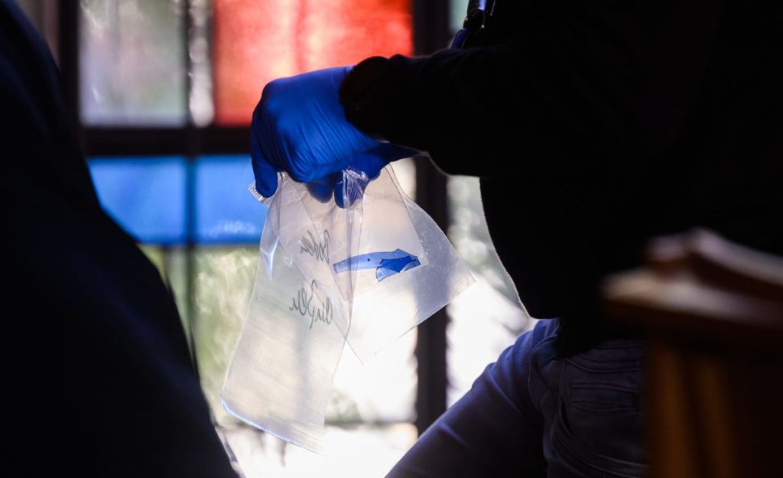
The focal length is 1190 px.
The blue glass pane at (144, 196) has a width of 0.20 m.
Of the blue glass pane at (144, 196) and the blue nitrile glove, the more remote from the camera is the blue glass pane.
